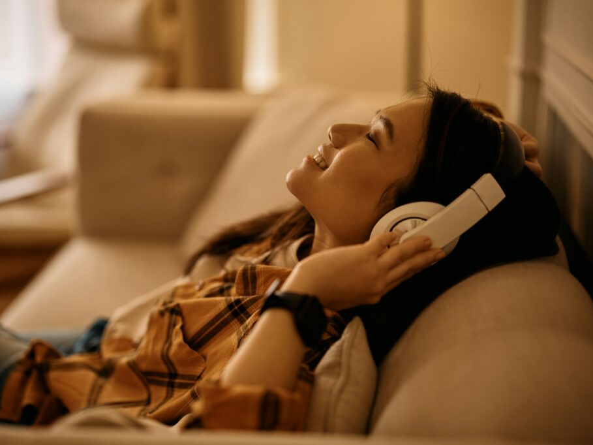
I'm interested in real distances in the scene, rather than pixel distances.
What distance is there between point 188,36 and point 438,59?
105 centimetres

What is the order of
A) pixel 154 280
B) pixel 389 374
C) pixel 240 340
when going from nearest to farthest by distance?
pixel 389 374
pixel 240 340
pixel 154 280

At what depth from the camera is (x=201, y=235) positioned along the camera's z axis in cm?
177

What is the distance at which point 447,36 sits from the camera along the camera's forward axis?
10.3 ft

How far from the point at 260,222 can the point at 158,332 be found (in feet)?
1.04

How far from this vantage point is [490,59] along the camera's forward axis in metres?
3.10

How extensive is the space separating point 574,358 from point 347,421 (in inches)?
8.5

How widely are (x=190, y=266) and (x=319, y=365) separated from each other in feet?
1.91

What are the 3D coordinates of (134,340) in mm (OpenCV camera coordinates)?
(-281, 205, 1245)

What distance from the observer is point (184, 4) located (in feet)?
9.09

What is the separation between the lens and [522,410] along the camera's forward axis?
579 mm

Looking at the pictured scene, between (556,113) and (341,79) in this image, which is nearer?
(556,113)

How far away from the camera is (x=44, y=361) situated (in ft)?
3.75

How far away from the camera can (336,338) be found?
870 mm

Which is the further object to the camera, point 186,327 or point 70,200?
point 70,200

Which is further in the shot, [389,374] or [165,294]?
[165,294]

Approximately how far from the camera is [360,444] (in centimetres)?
54

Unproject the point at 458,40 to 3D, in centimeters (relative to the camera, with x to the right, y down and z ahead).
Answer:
(70, -78, 312)

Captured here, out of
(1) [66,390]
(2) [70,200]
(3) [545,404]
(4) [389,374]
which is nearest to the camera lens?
(3) [545,404]

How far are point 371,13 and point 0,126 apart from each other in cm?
193

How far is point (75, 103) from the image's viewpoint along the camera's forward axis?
2.89 metres

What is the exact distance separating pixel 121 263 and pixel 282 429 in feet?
4.14

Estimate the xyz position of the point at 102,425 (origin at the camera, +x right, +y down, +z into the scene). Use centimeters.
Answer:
(-16, 17, 61)
